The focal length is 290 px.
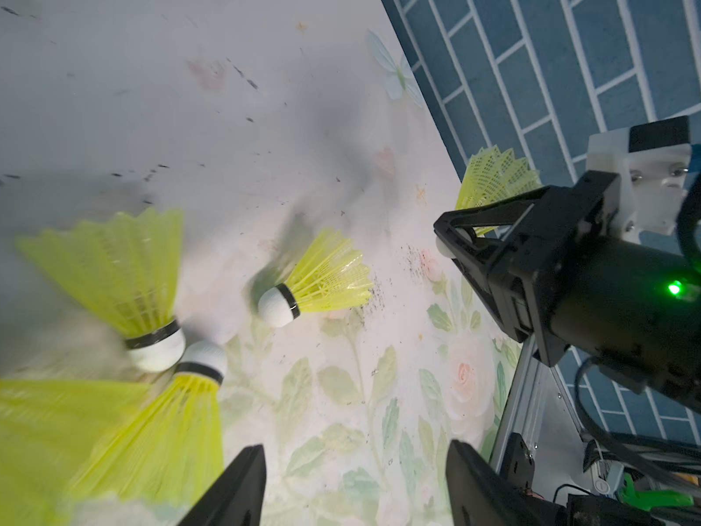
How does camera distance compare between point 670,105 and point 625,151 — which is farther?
point 670,105

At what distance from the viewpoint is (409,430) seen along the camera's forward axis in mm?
285

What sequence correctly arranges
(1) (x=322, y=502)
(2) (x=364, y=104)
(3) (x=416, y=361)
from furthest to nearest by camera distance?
(2) (x=364, y=104)
(3) (x=416, y=361)
(1) (x=322, y=502)

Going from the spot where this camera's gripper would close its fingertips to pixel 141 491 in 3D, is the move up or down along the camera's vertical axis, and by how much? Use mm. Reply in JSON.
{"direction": "down", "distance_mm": 55}

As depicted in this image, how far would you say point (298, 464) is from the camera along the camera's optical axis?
0.207 meters

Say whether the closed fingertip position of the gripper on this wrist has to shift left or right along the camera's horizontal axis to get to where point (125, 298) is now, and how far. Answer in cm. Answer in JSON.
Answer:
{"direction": "left", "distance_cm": 10.7}

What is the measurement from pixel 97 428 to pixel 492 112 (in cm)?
50.6

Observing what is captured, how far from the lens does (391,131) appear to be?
36.3cm

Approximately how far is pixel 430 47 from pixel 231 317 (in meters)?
0.435

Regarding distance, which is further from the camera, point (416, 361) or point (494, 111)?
point (494, 111)

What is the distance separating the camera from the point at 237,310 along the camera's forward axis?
7.98 inches

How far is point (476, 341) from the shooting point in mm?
399

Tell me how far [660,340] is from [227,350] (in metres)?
0.220

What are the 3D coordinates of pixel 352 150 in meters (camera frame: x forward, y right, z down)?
(0.311, 0.002, -0.107)

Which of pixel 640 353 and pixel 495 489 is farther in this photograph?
pixel 640 353

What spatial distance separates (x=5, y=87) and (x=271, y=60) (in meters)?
0.172

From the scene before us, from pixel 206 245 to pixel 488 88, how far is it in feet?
1.357

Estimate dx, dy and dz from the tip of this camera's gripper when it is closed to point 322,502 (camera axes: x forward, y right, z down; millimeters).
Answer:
(121, -23, 113)

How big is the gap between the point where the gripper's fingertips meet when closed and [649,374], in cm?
12.0

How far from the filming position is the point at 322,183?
0.904ft

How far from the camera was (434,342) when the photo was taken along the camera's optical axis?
13.34 inches

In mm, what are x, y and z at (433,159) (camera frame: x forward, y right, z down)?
(416, 115, -133)

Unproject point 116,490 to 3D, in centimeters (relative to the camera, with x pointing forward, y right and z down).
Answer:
(14.2, -11.7, 10.7)

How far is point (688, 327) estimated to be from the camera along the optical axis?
0.346ft

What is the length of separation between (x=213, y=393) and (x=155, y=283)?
0.066m

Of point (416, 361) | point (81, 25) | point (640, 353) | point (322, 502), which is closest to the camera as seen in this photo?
point (640, 353)

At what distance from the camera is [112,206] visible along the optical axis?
17.1 cm
